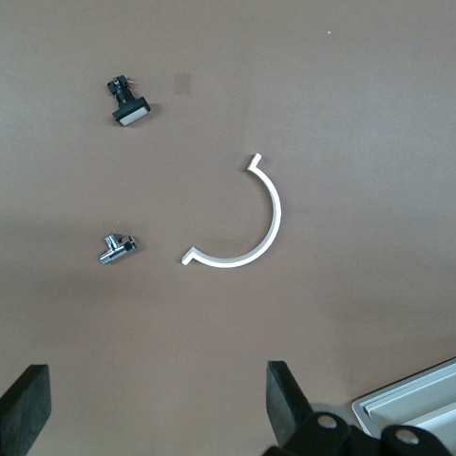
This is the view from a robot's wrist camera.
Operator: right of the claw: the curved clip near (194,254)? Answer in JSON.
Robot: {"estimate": true}
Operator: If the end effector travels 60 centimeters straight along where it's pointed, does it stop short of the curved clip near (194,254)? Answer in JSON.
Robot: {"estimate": false}
